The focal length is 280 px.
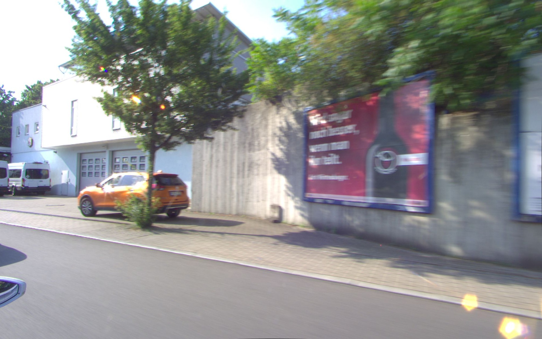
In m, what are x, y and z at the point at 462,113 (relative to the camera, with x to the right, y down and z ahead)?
(3.63, -1.13, 5.27)

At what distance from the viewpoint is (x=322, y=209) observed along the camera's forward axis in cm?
793

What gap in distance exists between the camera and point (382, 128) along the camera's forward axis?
21.0 ft

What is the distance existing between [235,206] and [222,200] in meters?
0.82

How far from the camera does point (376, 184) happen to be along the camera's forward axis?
21.4 ft

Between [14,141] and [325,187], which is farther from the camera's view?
[14,141]

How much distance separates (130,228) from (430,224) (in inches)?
303

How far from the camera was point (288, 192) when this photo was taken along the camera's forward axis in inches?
364

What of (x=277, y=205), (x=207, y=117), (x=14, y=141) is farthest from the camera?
(x=14, y=141)

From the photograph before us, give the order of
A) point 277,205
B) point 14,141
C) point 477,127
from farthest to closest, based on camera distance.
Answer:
point 14,141 → point 277,205 → point 477,127

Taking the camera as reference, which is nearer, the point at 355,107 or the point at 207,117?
the point at 355,107

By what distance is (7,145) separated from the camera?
1349 inches

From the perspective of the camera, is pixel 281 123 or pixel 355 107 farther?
pixel 281 123

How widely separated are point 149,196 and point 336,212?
17.6 feet

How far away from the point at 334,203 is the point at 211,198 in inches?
253

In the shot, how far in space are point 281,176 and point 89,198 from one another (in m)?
7.30

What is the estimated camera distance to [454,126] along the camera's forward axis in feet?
17.3

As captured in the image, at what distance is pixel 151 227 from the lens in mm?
7954

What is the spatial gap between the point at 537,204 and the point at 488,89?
79.4 inches

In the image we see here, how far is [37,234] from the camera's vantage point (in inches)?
286

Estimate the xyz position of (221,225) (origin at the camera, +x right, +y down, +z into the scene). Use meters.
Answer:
(-1.62, 1.56, 8.92)

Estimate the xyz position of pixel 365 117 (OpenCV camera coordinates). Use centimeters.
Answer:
(230, -134, 681)

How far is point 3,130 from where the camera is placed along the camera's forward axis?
104 feet
